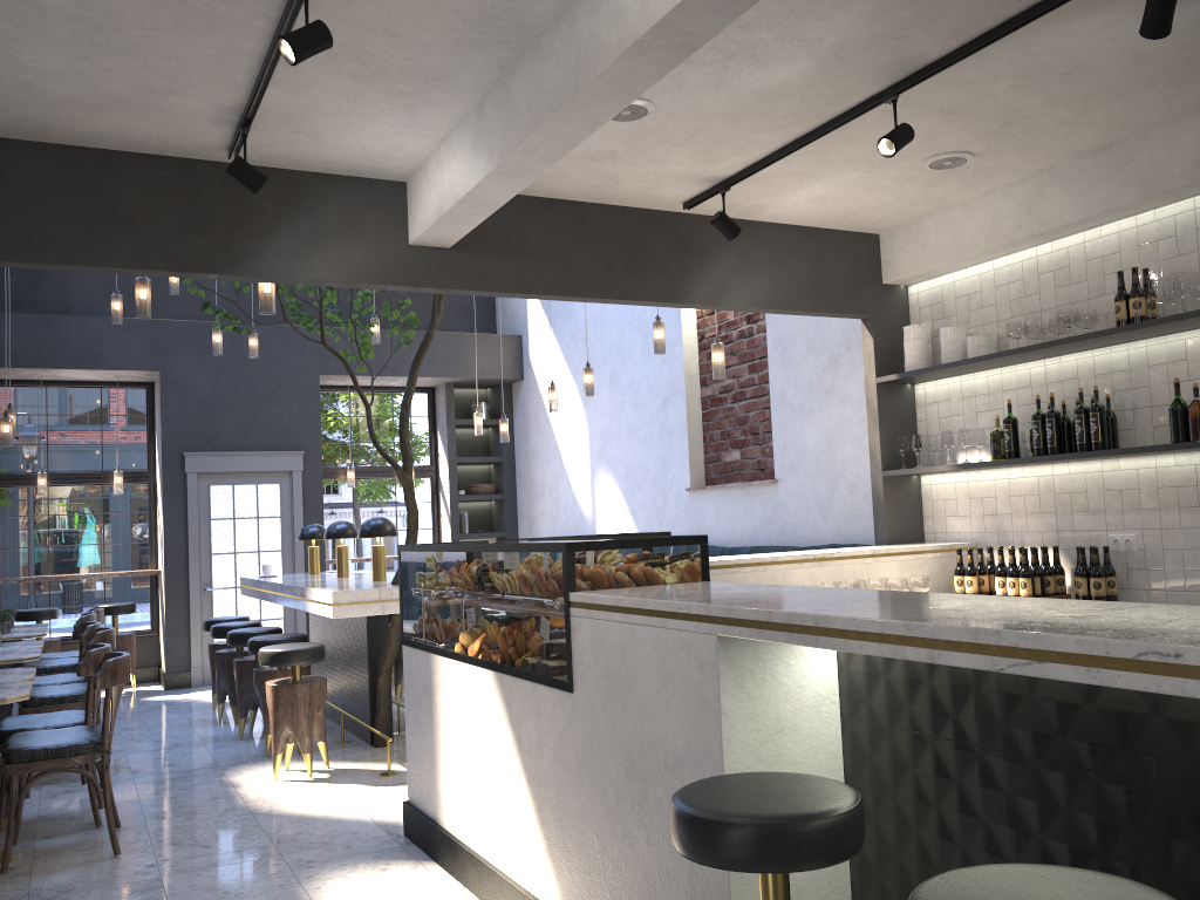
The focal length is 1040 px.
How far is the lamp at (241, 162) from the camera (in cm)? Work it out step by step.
Endpoints: (241, 135), (264, 184)
Physical span ≈ 21.3 cm
Span in pixels = √((264 − 241)² + (184 − 135)²) = 54 px
Distance = focal length × physical span / span in pixels = 1040 × 21.3 / 54 = 410.2 cm
